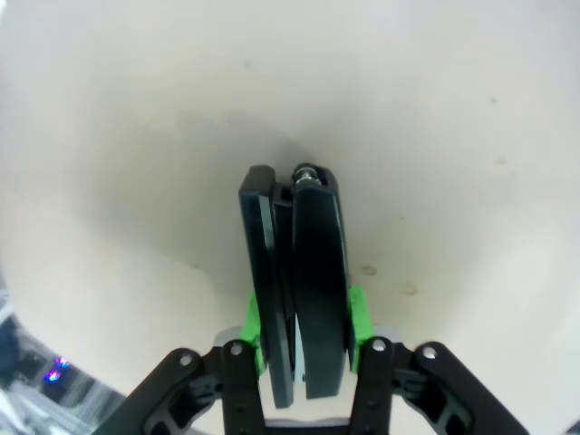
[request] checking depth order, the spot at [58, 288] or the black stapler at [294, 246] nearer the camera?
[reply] the black stapler at [294, 246]
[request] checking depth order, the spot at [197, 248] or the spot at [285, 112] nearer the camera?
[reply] the spot at [285, 112]
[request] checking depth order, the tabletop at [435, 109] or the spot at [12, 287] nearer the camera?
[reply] the tabletop at [435, 109]
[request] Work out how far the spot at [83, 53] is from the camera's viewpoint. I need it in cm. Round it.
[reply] 13 cm
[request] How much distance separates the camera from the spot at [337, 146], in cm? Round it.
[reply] 13 cm
